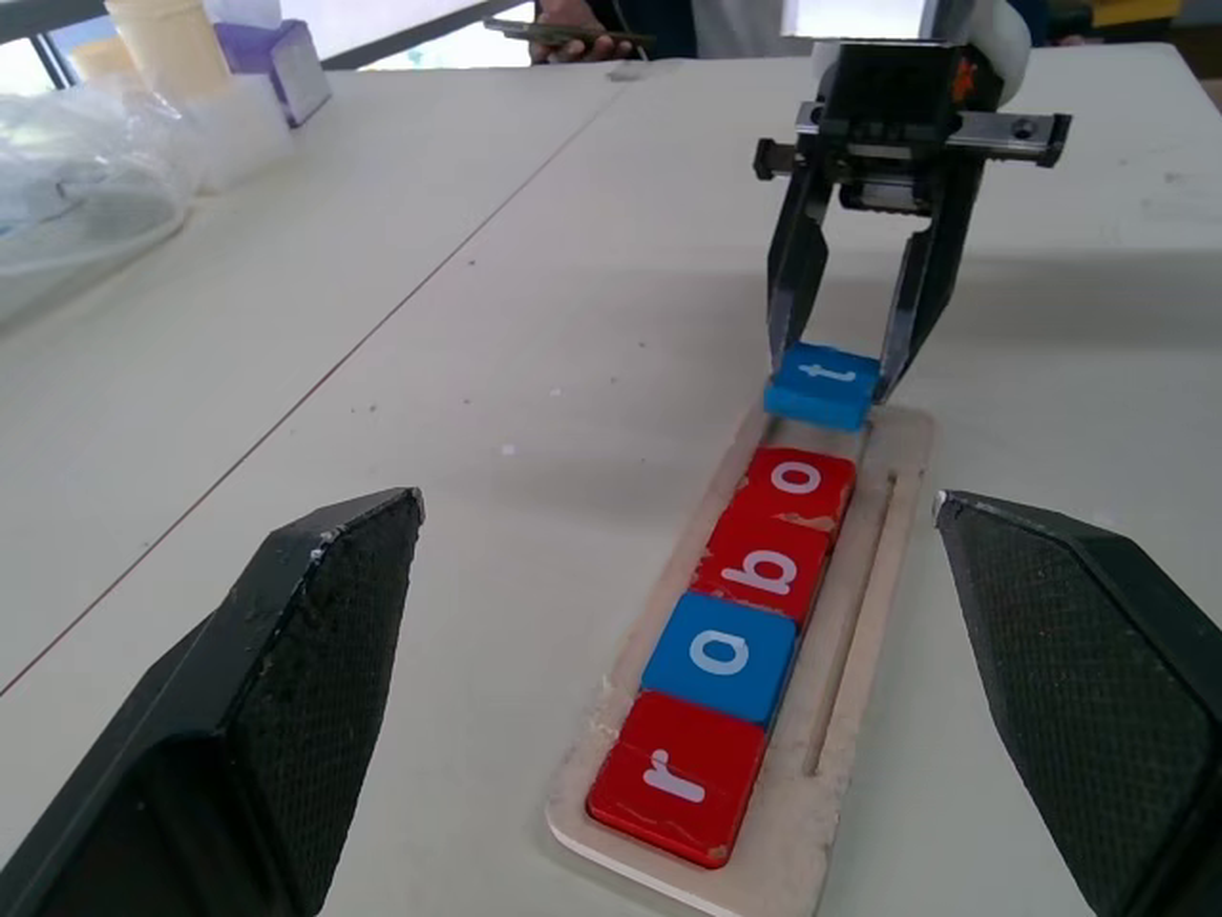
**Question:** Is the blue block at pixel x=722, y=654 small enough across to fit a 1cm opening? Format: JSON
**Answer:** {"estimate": false}

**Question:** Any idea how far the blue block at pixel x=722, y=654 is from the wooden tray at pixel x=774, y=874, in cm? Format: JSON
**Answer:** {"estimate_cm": 5}

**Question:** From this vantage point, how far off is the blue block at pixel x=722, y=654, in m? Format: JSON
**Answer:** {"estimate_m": 0.19}

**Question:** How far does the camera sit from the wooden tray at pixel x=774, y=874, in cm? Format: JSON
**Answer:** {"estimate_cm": 15}

